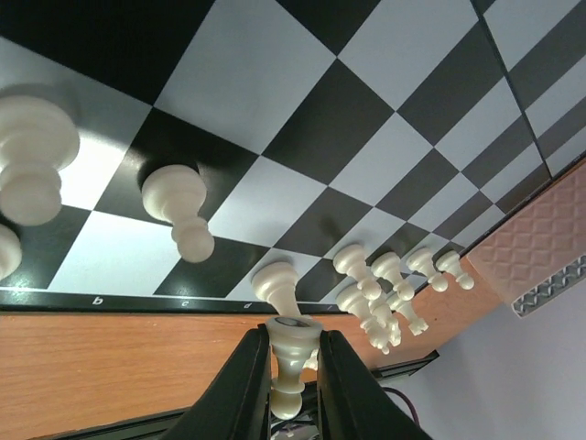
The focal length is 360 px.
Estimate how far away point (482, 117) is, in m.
0.132
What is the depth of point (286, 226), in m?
0.128
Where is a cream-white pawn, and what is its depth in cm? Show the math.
Position in the image: (449, 263)
Edge pixels: (442, 255), (473, 286)
Apparent size = √((473 − 442)² + (286 − 255)²) = 44 px
Real size ≈ 2.6 cm
Depth = focal length × real size / apparent size = 360 × 2.6 / 44 = 21.3 cm
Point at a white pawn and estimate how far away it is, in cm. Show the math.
Position in the image: (174, 192)
Edge pixels: (155, 170), (213, 246)
Apparent size = √((213 − 155)² + (246 − 170)²) = 96 px
Real size ≈ 2.3 cm
Depth = focal length × real size / apparent size = 360 × 2.3 / 96 = 8.6 cm
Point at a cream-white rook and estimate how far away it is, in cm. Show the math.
Position in the image: (276, 280)
Edge pixels: (254, 291), (295, 289)
Apparent size = √((295 − 254)² + (291 − 289)²) = 41 px
Real size ≈ 1.6 cm
Depth = focal length × real size / apparent size = 360 × 1.6 / 41 = 14.0 cm
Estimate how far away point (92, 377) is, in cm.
17.8
